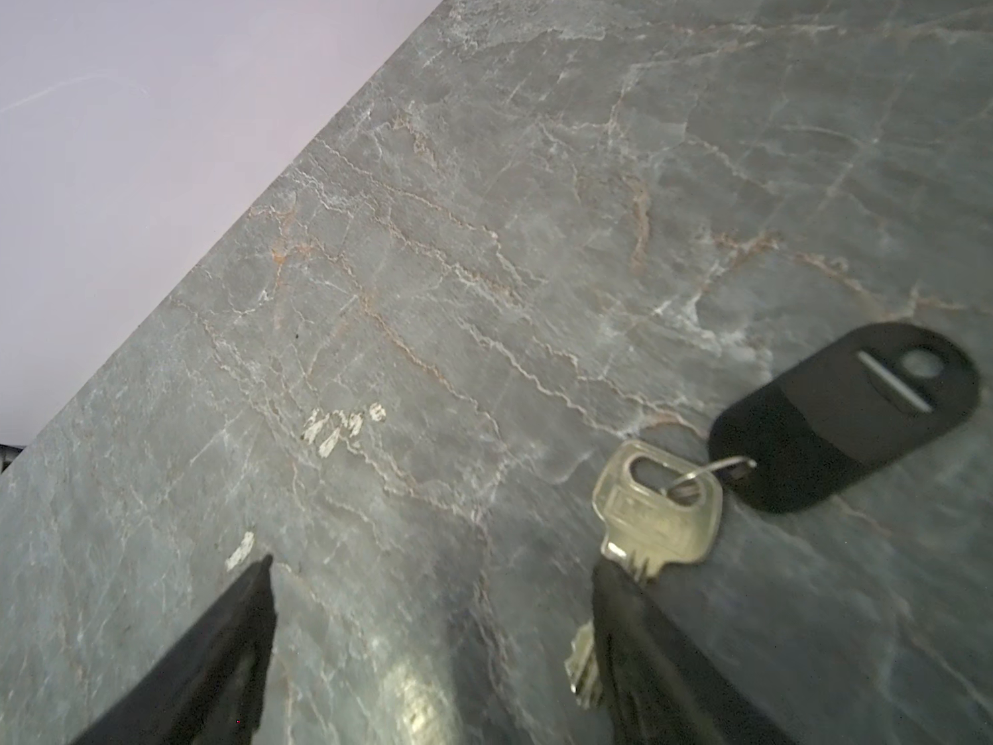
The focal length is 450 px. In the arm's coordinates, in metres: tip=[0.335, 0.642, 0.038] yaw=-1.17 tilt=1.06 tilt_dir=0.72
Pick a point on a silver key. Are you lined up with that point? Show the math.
Silver key: at (659, 507)
Where the gripper would land if lowered vertically: (477, 588)
Offset right in the picture ~ 0.046 m
Offset up in the picture ~ 0.014 m
Picture right, in the arm's axes = (cos(yaw), sin(yaw)) = (cos(-1.17), sin(-1.17)) = (0.390, -0.921)
Picture up, in the arm's axes = (-sin(yaw), cos(yaw)) = (0.921, 0.390)
Move = offset right * picture right + offset up * picture up = 0.046 * (0.390, -0.921) + 0.014 * (0.921, 0.390) = (0.031, -0.037) m
Target = tip + move = (0.335, 0.642) + (0.031, -0.037) = (0.366, 0.605) m
Distance to move = sqrt(0.031**2 + (-0.037)**2) = 0.048 m
Lined up (within 0.02 m)? 0.048 >= 0.02, so no
